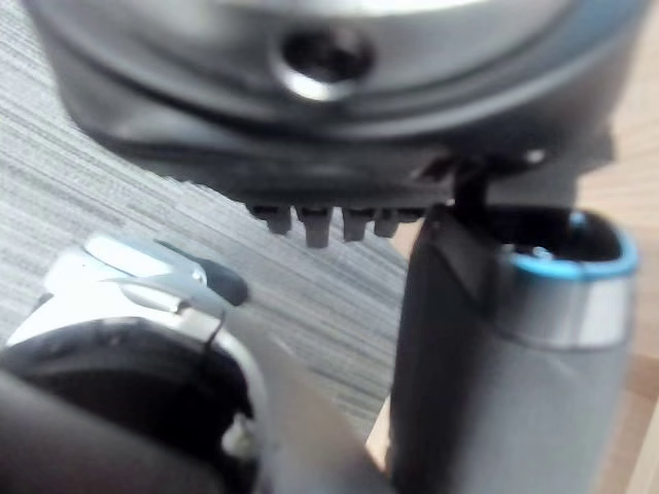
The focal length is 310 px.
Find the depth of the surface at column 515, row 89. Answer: About 1.8 inches from the camera.
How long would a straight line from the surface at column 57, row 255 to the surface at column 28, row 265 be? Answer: The distance is about 1.6 inches.
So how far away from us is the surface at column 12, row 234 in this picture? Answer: Approximately 18.0 inches.
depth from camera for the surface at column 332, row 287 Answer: Around 24.9 inches.
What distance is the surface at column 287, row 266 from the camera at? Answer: It's 23.5 inches away.
